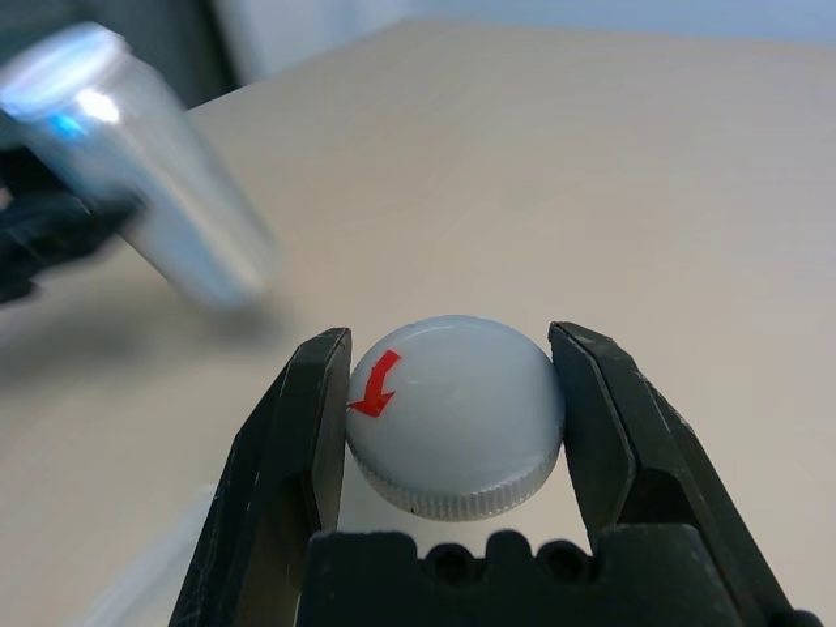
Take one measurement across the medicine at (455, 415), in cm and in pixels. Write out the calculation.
Actual span ≈ 4.7 cm
Opposite edges: (455, 316), (455, 519)
Apparent span = 519 − 316 = 203 px
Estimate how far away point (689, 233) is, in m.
0.430
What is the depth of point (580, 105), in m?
0.668
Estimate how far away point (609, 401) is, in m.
0.094
